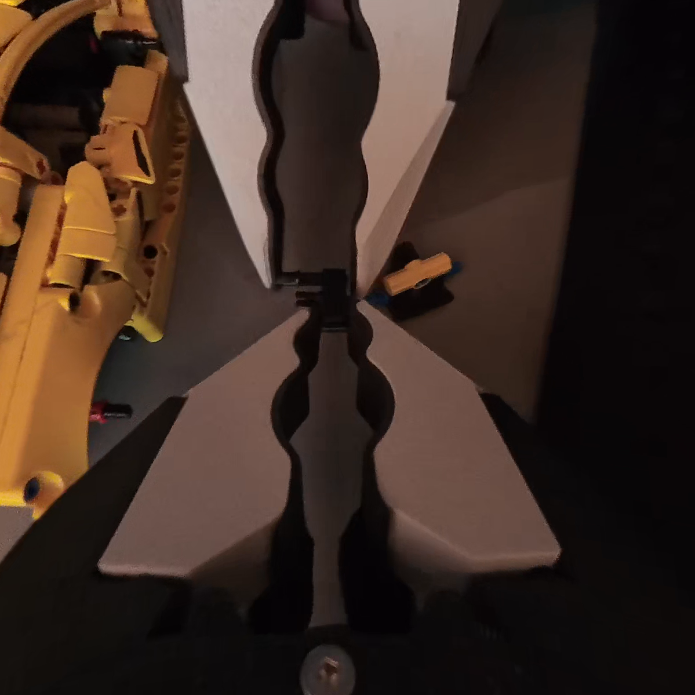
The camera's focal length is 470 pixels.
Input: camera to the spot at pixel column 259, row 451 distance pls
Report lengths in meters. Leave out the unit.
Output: 0.082
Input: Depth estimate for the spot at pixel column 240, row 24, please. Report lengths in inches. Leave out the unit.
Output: 4.7
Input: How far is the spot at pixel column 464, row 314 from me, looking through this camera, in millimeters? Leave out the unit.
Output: 177
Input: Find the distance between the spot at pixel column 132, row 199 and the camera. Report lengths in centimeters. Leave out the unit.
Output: 13.9
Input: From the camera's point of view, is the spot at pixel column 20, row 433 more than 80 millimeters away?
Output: yes
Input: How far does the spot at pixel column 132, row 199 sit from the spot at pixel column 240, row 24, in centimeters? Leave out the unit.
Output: 5.7
